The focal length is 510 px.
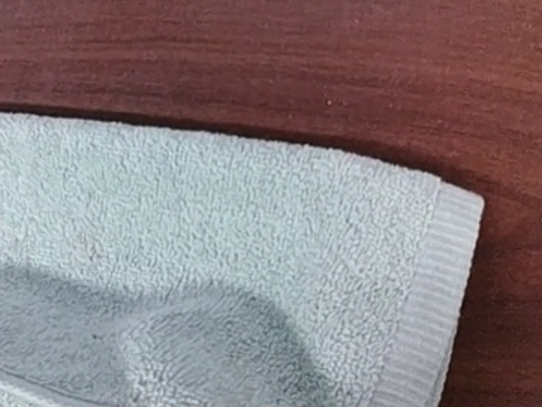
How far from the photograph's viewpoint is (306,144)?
165 mm

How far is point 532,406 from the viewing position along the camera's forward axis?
0.13 m

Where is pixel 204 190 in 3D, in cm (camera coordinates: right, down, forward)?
(-2.1, -0.4, 16.1)

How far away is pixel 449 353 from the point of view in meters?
0.14

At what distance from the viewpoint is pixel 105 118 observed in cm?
18.3

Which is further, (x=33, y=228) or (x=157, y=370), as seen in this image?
(x=33, y=228)

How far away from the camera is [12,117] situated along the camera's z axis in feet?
0.60

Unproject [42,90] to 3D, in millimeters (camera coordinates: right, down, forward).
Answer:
(-94, -47, 193)

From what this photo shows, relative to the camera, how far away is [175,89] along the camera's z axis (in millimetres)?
180

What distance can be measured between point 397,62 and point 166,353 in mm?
122

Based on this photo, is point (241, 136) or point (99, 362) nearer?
point (99, 362)

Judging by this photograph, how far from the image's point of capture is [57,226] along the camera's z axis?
0.17 metres

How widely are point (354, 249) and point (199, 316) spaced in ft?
0.17

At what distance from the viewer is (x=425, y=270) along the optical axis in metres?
0.14

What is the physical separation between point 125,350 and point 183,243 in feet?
0.13

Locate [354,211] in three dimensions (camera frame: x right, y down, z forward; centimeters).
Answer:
(2.4, 0.2, 14.8)

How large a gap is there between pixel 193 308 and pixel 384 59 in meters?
0.10

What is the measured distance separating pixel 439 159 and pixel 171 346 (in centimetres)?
10.2

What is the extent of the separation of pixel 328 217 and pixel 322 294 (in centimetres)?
2.3

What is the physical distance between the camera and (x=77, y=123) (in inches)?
6.92
